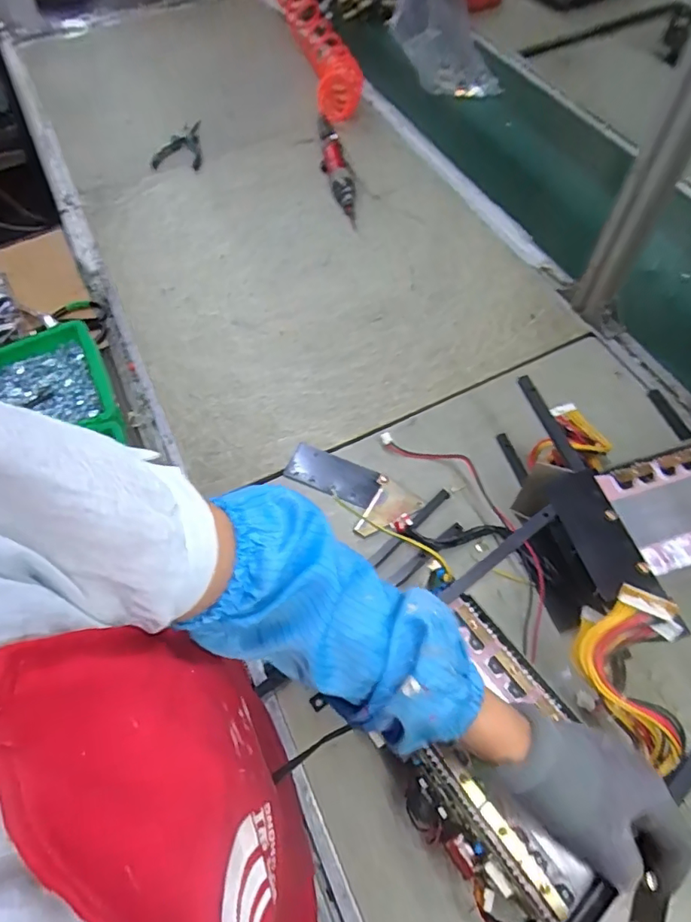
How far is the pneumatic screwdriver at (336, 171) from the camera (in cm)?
91.0
